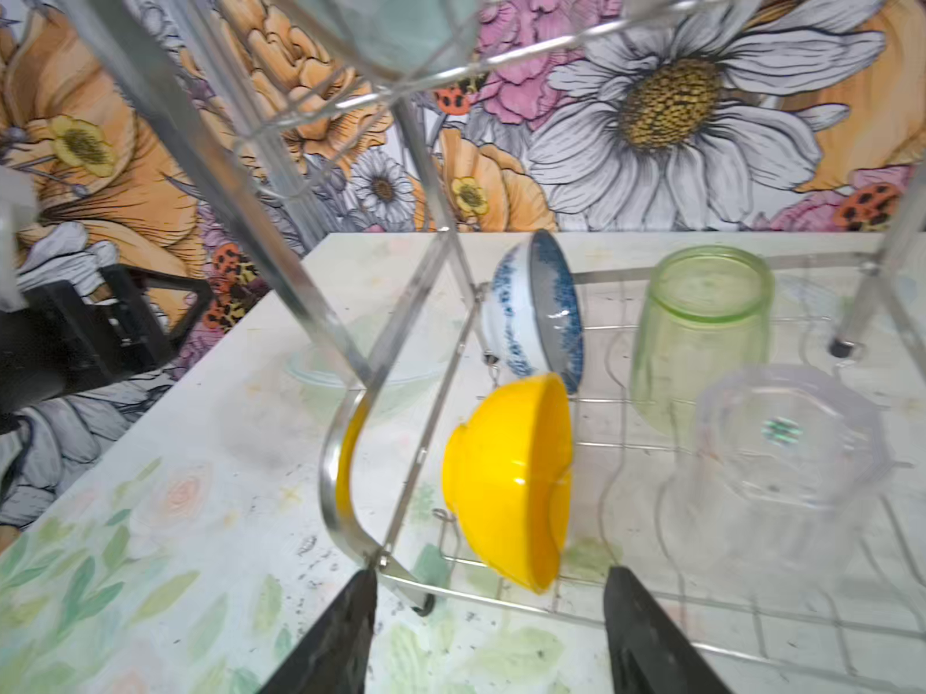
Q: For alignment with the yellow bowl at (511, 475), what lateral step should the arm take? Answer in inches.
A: right by 0.4 in
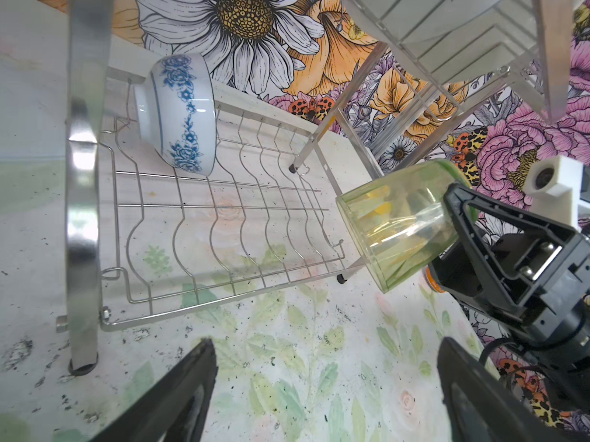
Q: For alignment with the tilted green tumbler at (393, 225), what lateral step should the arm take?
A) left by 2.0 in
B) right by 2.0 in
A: B)
